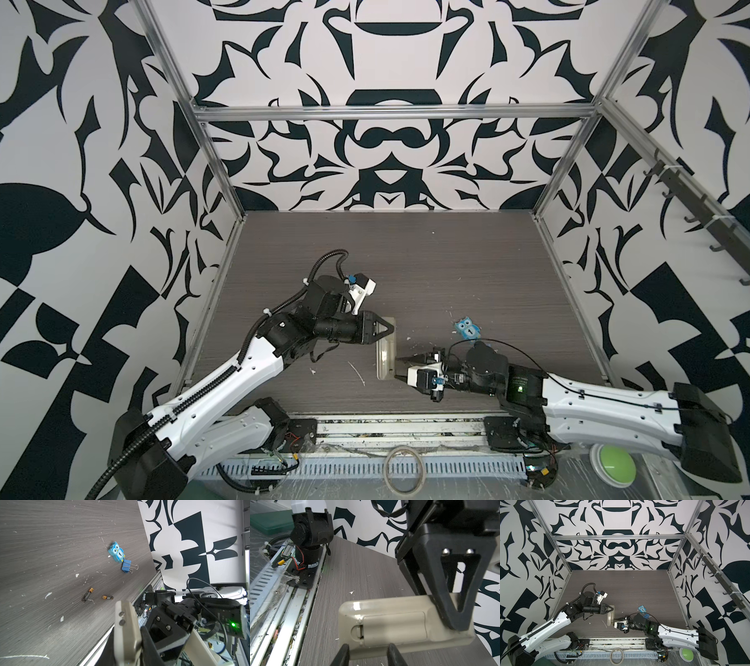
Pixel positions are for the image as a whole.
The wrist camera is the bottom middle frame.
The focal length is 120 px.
1. With depth held fixed, what translation aligns the gripper with the smooth beige remote near (390, 627), in mm? Answer in JSON. Positive means right and up.
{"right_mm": 19, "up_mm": 12}
